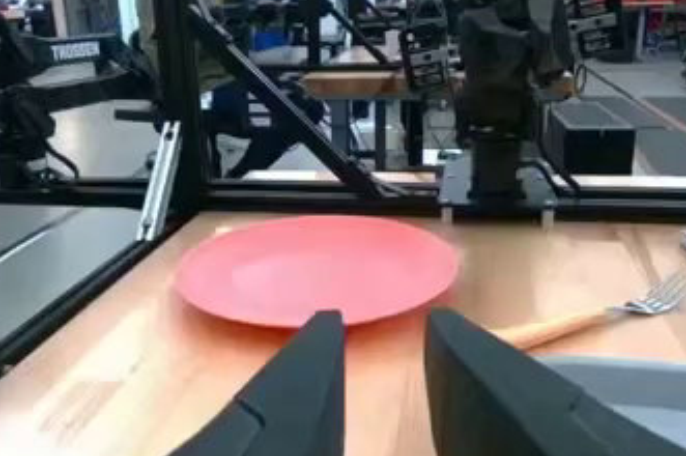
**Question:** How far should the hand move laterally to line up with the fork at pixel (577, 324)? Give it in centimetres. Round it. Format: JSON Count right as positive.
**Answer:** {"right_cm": 17}

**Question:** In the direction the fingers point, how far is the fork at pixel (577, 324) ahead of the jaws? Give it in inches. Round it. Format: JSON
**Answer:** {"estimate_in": 14}

